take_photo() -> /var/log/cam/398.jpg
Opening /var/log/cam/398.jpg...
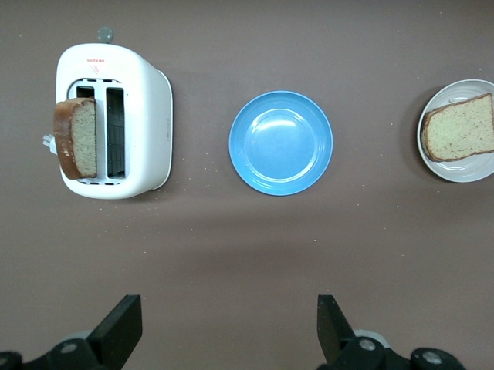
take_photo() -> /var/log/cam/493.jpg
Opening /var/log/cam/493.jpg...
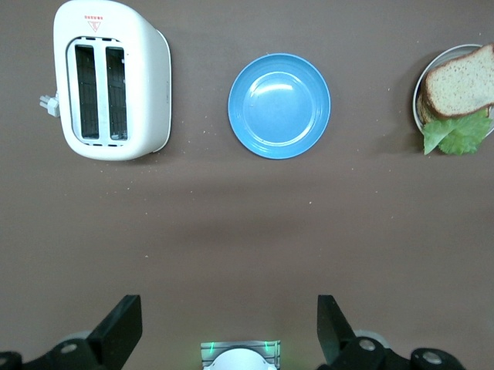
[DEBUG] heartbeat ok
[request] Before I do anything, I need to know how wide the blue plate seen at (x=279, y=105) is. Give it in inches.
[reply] Roughly 7.8 inches.
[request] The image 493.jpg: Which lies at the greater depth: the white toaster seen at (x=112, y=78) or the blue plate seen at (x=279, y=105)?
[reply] The blue plate is the more distant one.
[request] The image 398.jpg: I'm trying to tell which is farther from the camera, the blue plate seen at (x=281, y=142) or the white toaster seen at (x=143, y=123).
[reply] The blue plate, by depth.
